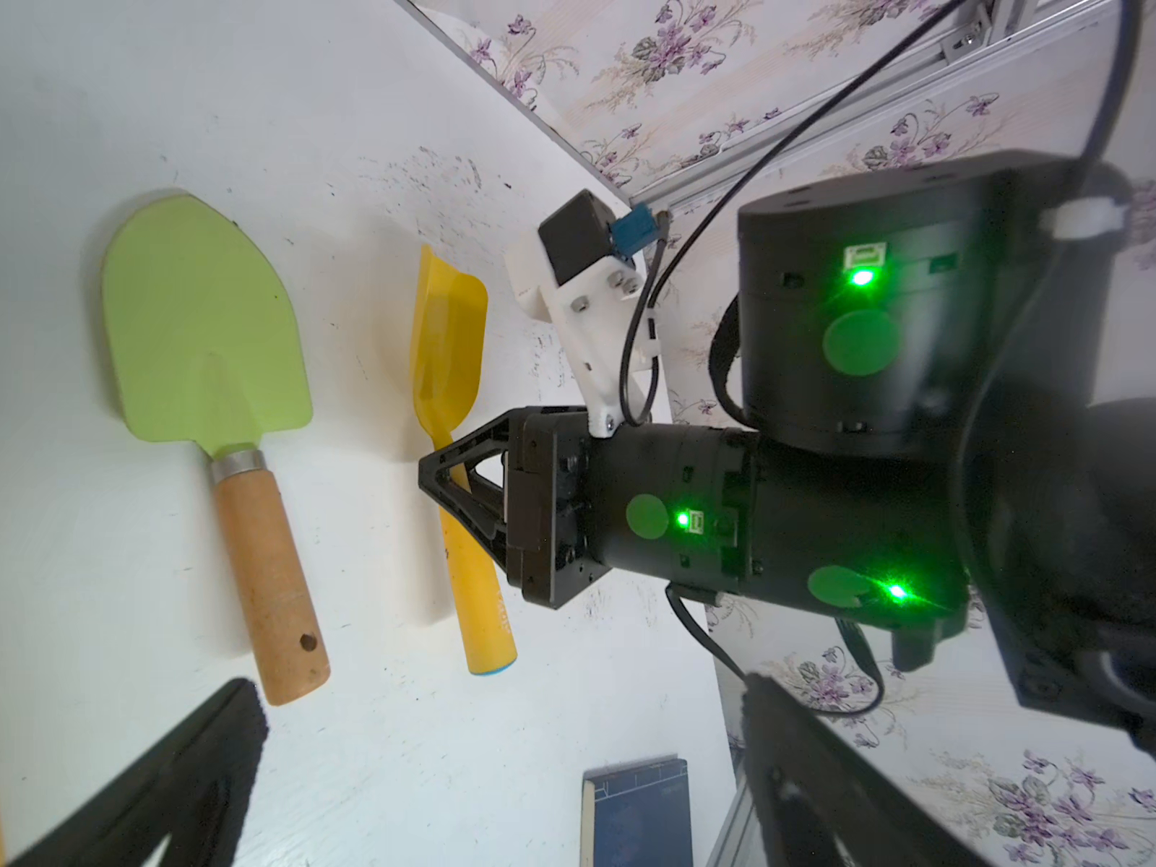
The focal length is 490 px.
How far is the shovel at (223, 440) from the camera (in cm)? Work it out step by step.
Physical span ≈ 19.2 cm
Edges: (176, 196), (274, 704)
Span in pixels = √((274 − 176)² + (704 − 196)²) = 517 px
Depth = focal length × physical span / span in pixels = 490 × 19.2 / 517 = 18.2 cm
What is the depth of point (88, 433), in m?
0.168
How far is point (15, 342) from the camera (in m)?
0.157
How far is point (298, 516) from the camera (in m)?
0.221
